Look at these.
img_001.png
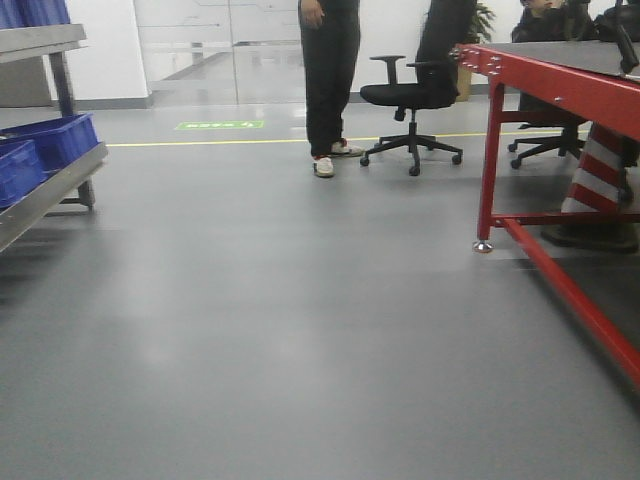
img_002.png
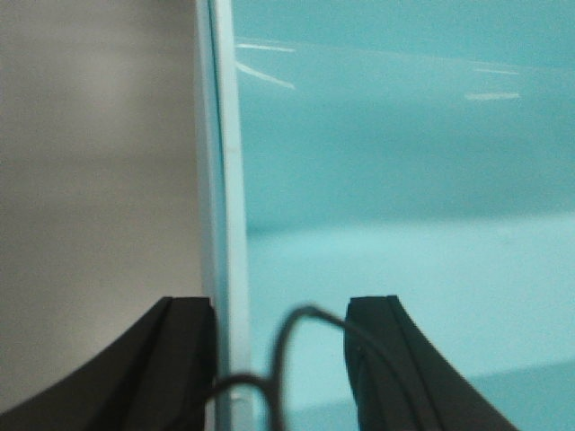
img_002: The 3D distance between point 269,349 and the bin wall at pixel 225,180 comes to 16 cm.
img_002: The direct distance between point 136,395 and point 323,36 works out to 18 cm.
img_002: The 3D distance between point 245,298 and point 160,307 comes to 2 cm.
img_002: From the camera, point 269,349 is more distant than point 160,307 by 14 cm.
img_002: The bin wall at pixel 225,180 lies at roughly 11 cm from the camera.
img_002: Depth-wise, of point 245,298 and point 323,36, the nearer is point 245,298.
